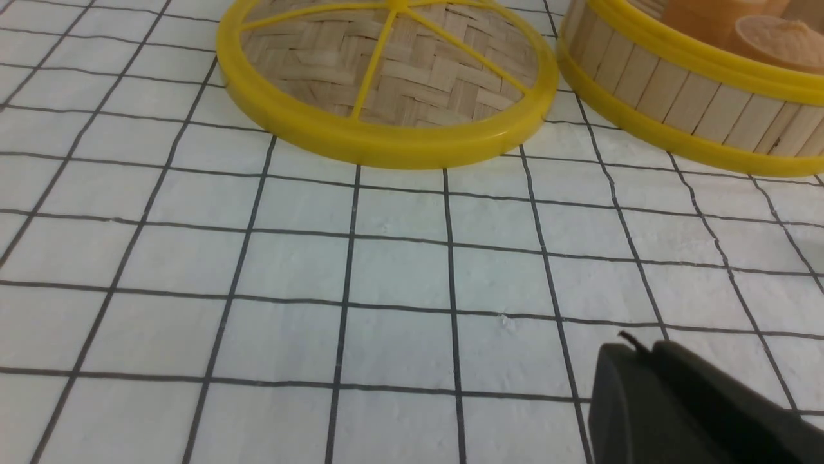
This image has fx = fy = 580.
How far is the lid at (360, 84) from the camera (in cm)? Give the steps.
Real span ≈ 20.3 cm
Endpoints: (226, 84), (557, 84)
Span in the image = 557 - 226 = 331 px
Depth = focal length * real span / span in the image = 580 * 20.3 / 331 = 35.6 cm
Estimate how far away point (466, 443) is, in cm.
21.5
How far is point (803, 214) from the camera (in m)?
0.338
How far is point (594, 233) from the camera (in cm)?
30.4
